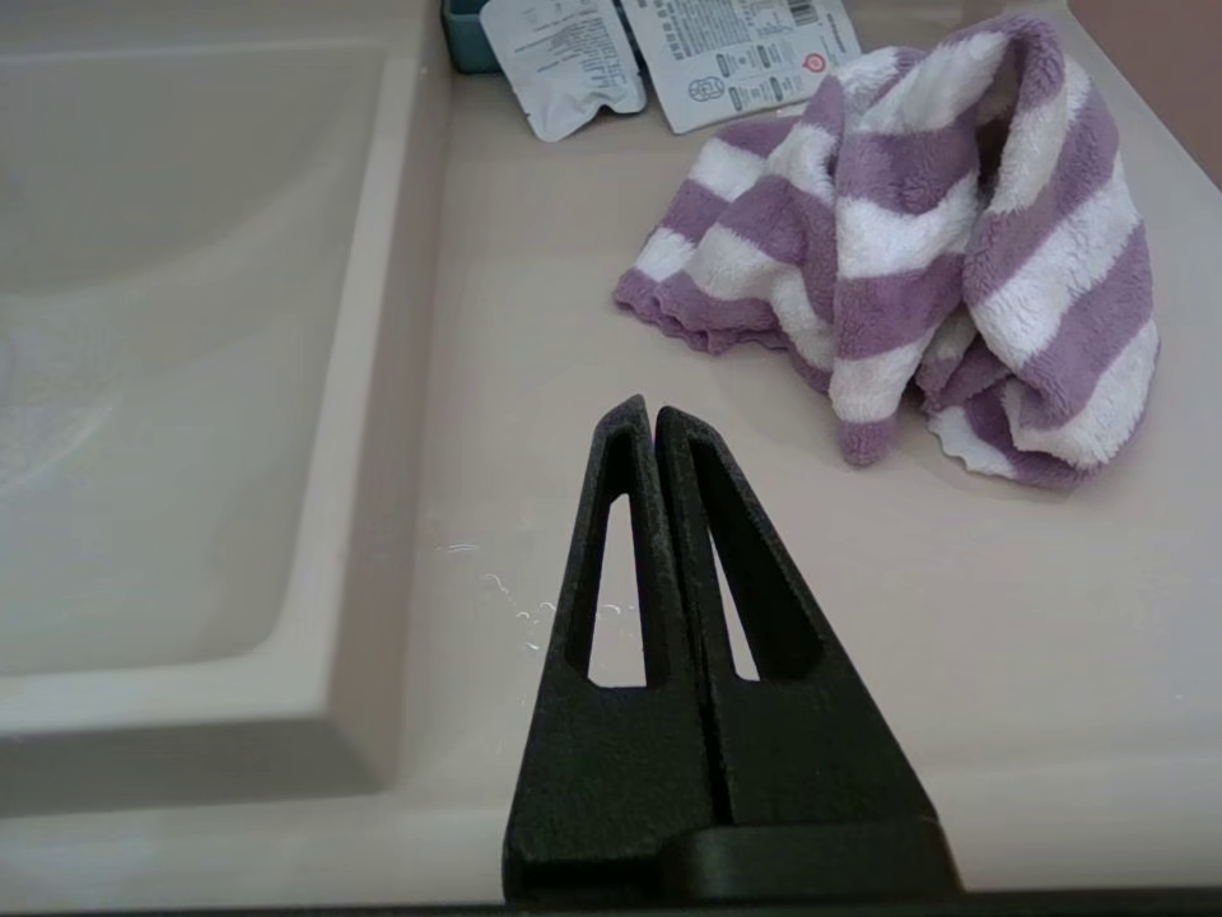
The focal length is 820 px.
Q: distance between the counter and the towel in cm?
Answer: 12.3 centimeters
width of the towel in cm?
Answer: 17.3 centimeters
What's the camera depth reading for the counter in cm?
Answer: 26.6 centimeters
